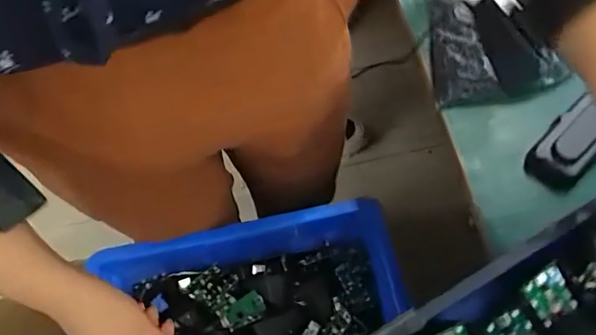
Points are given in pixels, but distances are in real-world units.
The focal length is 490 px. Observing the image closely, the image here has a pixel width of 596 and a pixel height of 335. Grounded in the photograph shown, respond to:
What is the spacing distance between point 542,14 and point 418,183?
842mm

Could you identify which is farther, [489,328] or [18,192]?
[489,328]

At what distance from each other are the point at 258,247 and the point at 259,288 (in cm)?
6.5

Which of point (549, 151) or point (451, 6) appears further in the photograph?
point (451, 6)

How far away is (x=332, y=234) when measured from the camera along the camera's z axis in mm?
683

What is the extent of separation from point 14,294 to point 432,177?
3.034 feet

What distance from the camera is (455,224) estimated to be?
3.524ft

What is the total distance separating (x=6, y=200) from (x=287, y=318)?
0.43 m

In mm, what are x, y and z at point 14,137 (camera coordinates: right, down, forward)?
(-200, -21, 360)

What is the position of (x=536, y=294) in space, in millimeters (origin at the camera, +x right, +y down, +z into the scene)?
(184, 99, 365)

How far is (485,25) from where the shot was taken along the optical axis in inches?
13.94

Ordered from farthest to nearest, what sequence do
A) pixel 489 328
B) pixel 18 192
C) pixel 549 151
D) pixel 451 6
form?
pixel 451 6 > pixel 549 151 > pixel 489 328 > pixel 18 192

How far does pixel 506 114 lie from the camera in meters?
0.48

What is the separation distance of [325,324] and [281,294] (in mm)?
74

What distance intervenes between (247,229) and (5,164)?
0.40 m

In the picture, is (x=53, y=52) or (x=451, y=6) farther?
(x=451, y=6)

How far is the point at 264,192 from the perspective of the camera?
2.673 ft

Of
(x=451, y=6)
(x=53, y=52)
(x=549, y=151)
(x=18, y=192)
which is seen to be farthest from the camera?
(x=451, y=6)

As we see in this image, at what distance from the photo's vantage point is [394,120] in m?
1.18

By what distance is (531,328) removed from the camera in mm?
354

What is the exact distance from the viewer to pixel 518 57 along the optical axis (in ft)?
1.09

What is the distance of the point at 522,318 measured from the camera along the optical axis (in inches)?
13.99

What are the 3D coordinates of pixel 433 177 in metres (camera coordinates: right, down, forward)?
(0.315, 0.025, 1.117)
